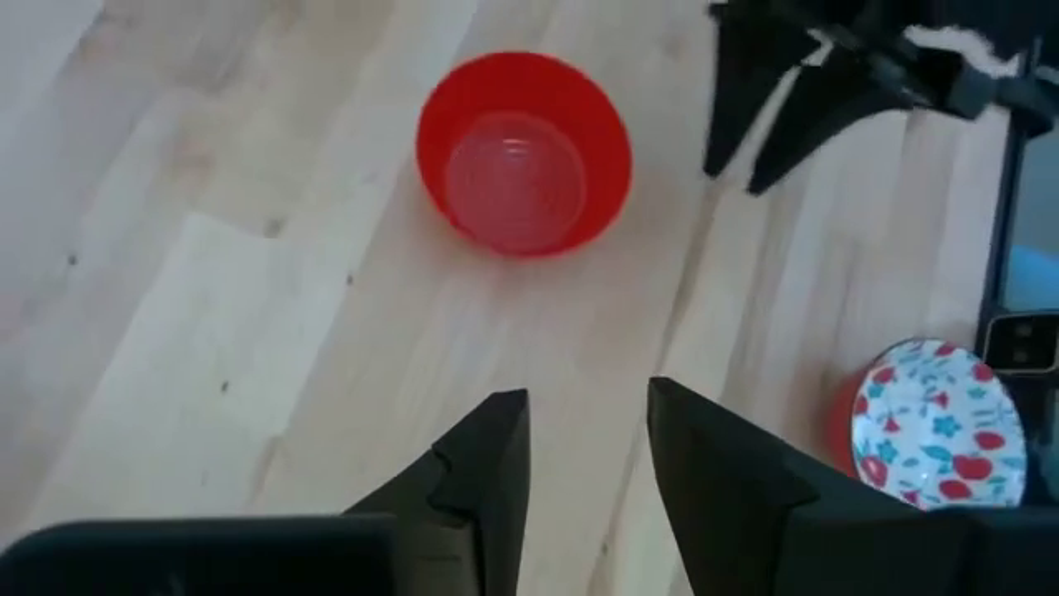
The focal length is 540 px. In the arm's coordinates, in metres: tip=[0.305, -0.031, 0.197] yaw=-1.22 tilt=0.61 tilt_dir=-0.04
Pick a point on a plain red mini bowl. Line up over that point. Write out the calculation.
Plain red mini bowl: at (523, 153)
Spot straight below the gripper: (463, 410)
Gap right in the image: about 0.033 m
Gap up in the image: about 0.157 m
Image right, in the arm's axes = (cos(yaw), sin(yaw)) = (cos(-1.22), sin(-1.22)) = (0.344, -0.939)
Image up, in the arm's axes = (-sin(yaw), cos(yaw)) = (0.939, 0.344)
Move = gap right * image right + gap up * image up = 0.033 * (0.344, -0.939) + 0.157 * (0.939, 0.344) = (0.159, 0.023) m
Goal = tip + move = (0.305, -0.031) + (0.159, 0.023) = (0.464, -0.008) m
Length of the move = sqrt(0.159^2 + 0.023^2) = 0.161 m
Already lined up (within 0.02 m)? 0.161 >= 0.02, so no
